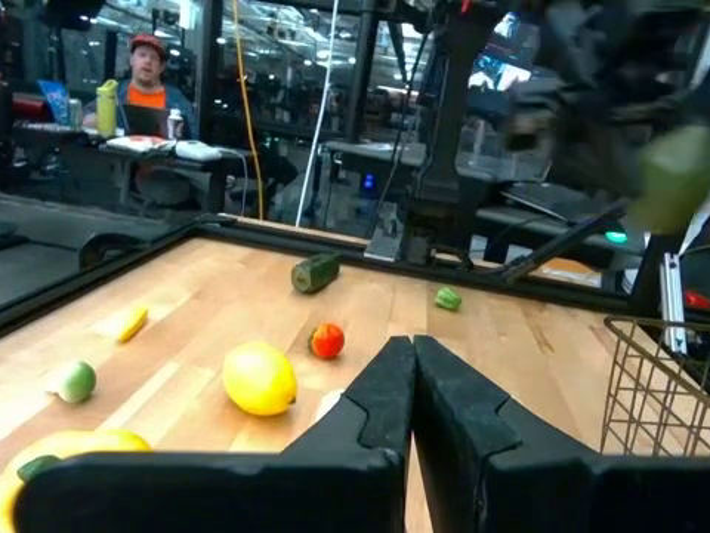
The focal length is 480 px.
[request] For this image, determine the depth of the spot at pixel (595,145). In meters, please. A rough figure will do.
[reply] 0.34 meters
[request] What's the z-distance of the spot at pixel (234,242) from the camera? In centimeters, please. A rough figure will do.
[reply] 81 centimeters
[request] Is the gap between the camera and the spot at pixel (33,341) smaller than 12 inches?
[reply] no
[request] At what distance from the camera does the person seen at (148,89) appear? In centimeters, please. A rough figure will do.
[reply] 261 centimeters
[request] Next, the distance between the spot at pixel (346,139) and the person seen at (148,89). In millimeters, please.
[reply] 1796 millimeters
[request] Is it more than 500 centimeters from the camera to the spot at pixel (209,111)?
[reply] no
